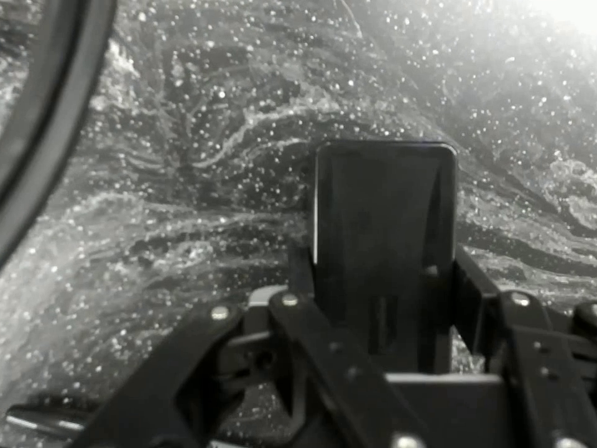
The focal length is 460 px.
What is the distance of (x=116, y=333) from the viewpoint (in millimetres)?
170

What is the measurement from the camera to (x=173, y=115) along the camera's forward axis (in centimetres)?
16.8

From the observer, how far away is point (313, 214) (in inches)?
6.13

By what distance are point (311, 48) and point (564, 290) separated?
14.4 centimetres

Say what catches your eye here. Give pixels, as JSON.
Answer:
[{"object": "black cable", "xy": [50, 118]}]

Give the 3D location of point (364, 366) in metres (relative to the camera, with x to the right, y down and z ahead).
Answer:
(0.013, 0.028, 0.091)

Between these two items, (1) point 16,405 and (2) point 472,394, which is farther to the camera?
(1) point 16,405

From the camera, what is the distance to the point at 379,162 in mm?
151

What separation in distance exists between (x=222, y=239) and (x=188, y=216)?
0.051 ft

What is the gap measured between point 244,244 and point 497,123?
0.369 feet

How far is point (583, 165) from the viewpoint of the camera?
0.19 m

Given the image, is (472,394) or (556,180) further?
(556,180)

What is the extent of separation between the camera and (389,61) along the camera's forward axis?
0.583 ft

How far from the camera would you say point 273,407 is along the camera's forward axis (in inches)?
7.10

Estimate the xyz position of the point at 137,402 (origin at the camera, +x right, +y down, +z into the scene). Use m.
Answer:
(-0.031, 0.034, 0.086)

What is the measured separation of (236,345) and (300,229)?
7.2 centimetres

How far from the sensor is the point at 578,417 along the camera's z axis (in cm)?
7.6

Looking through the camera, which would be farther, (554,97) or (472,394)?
(554,97)
